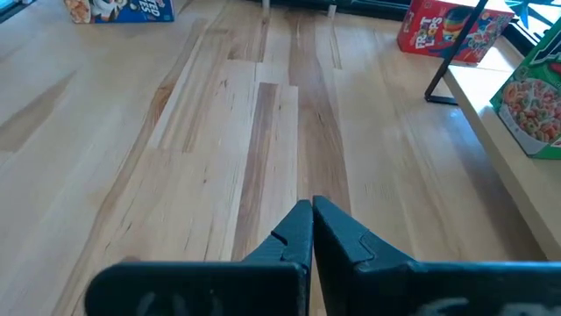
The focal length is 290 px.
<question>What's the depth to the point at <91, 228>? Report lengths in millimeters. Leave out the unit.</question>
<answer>192</answer>
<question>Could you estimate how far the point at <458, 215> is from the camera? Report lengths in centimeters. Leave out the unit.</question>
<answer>23.6</answer>
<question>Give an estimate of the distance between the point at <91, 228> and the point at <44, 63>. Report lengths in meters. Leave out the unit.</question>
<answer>0.221</answer>
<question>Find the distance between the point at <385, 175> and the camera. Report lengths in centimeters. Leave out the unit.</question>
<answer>25.6</answer>
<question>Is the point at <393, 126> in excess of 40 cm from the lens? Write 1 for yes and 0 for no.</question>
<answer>0</answer>
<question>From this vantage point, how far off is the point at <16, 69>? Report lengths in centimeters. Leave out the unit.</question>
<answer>28.6</answer>
